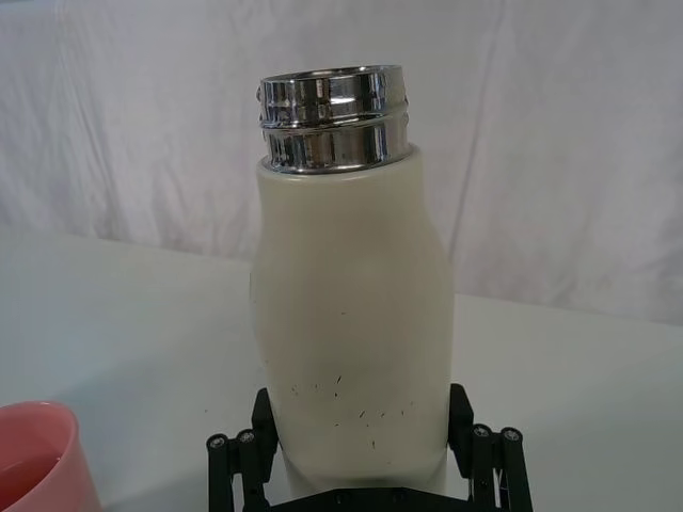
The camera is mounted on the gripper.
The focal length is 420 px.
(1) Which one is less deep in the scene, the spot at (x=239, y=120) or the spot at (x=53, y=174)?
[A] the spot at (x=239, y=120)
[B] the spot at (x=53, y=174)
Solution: [A]
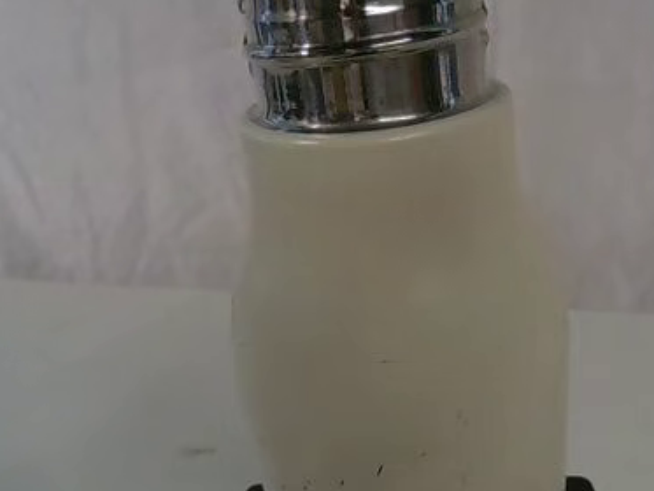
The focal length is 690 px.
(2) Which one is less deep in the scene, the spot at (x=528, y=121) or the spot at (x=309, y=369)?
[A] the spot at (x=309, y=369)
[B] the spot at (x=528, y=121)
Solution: [A]
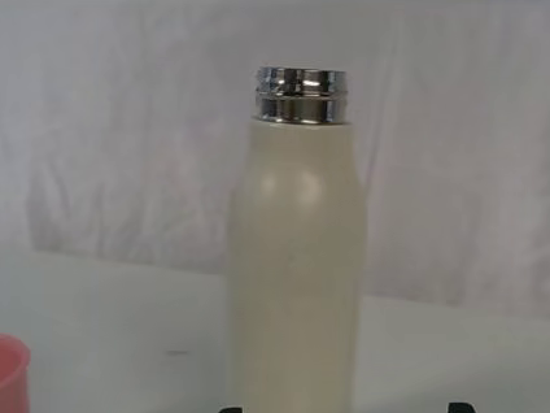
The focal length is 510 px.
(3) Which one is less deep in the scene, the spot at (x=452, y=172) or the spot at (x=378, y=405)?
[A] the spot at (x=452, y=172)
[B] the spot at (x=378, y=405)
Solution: [B]
